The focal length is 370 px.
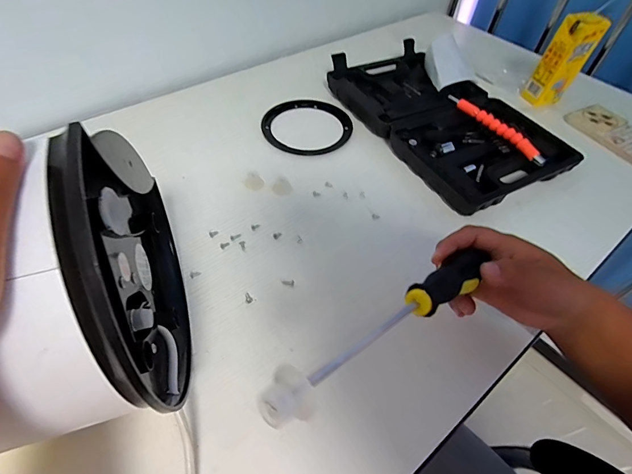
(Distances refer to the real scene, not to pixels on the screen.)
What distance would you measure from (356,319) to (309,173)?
21.8cm

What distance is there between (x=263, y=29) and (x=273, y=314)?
135.7 centimetres

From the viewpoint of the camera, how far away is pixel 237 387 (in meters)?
0.31

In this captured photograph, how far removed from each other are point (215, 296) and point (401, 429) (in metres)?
0.21

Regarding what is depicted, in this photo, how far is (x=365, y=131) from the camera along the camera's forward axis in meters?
0.56

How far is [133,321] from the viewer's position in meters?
0.24

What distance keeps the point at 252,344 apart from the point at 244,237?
0.13 m

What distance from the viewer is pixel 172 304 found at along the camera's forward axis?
32.8cm

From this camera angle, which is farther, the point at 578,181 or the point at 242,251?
the point at 578,181

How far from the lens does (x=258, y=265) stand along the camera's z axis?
393mm

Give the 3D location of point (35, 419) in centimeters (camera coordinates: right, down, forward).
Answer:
(-14.1, 9.2, 18.6)

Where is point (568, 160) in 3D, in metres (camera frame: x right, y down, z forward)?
(0.342, -0.104, 0.504)

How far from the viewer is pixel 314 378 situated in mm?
166

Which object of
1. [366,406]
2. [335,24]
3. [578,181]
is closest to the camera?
[366,406]

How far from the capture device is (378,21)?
3.852 ft

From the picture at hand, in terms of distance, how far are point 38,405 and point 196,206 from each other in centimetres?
29.0

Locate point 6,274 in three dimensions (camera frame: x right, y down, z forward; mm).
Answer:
(-130, 16, 156)

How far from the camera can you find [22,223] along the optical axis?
16.1cm

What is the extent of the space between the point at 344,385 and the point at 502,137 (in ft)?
1.33

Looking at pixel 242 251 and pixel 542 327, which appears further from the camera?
pixel 242 251

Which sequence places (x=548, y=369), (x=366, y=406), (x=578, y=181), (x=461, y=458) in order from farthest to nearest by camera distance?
(x=578, y=181) → (x=548, y=369) → (x=461, y=458) → (x=366, y=406)

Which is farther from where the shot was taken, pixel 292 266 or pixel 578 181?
pixel 578 181

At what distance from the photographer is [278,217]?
1.436 feet
